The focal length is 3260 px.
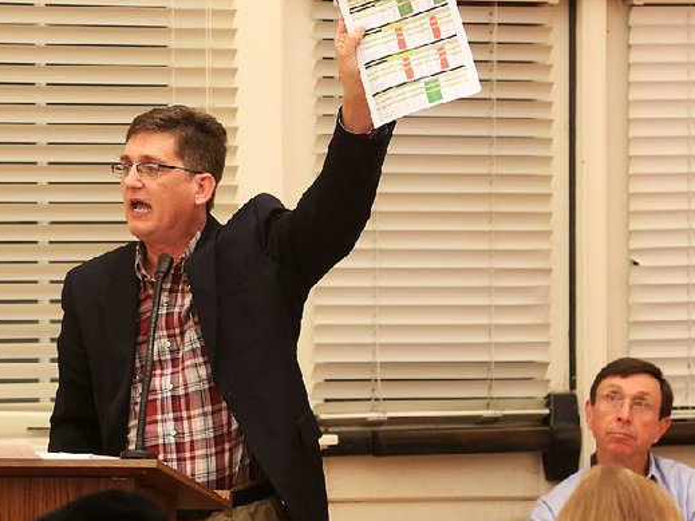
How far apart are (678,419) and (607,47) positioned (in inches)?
48.5

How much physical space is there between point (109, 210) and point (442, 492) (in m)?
1.43

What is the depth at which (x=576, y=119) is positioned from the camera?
417 inches

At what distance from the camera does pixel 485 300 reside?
34.5 ft

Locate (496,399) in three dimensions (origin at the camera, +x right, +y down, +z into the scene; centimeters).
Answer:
(48, 45, 1056)

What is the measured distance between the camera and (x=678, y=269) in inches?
421

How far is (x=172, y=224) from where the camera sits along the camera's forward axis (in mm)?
7001

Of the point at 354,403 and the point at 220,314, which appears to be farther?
the point at 354,403

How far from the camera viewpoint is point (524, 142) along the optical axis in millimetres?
10581

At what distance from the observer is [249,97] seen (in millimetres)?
9900

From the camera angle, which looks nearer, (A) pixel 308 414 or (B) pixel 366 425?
(A) pixel 308 414

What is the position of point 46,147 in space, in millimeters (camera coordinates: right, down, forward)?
(-912, -341, 9869)

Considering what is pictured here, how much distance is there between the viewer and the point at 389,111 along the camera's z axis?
21.0ft

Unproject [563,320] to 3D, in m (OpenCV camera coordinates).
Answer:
(0.70, 0.20, 10.63)

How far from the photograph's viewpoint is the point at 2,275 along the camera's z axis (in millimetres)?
9771

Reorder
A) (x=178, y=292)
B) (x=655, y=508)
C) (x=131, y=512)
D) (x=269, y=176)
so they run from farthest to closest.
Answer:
(x=269, y=176), (x=178, y=292), (x=655, y=508), (x=131, y=512)

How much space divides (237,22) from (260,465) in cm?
338

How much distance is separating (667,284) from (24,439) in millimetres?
2310

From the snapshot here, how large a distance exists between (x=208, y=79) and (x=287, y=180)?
20.5 inches

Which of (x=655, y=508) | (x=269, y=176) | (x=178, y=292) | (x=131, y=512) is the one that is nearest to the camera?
(x=131, y=512)

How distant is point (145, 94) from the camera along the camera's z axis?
9920 millimetres

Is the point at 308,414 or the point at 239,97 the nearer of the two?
the point at 308,414

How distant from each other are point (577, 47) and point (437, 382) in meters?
1.17
